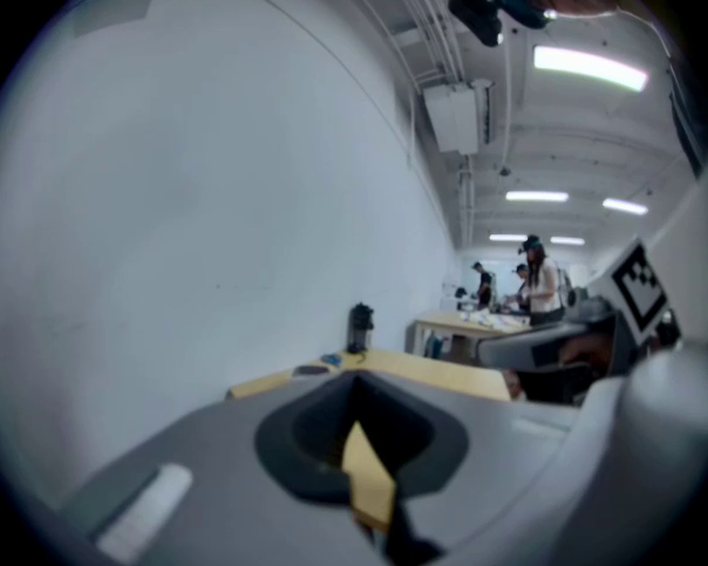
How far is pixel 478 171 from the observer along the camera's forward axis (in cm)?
261.3

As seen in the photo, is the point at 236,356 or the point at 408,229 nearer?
the point at 236,356

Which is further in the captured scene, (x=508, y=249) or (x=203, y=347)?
(x=508, y=249)

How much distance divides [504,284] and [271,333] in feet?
20.340

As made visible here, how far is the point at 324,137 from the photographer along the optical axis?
1.769ft

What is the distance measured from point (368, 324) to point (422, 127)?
102.53 inches

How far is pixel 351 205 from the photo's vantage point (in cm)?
70.0

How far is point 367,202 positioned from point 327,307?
536 mm

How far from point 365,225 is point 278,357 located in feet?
2.116

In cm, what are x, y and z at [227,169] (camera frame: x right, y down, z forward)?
(-28.4, -25.8, 30.8)

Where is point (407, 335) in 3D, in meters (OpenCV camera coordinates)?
(0.458, 0.454, 1.452)

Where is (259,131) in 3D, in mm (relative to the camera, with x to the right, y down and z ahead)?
(-247, -399, 347)

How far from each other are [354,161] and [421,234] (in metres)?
1.201

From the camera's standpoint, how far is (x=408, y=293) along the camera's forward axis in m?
1.408

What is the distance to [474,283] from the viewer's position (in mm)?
4964

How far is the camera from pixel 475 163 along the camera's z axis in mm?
2445

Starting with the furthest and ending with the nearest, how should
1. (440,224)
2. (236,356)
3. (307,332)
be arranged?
(440,224) → (307,332) → (236,356)

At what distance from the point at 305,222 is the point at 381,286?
58.5 cm

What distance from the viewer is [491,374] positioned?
48.7 cm

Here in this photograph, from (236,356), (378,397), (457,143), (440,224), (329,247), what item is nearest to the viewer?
(378,397)

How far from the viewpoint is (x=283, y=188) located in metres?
0.437

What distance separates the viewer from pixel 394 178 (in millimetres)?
1076

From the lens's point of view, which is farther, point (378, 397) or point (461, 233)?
point (461, 233)
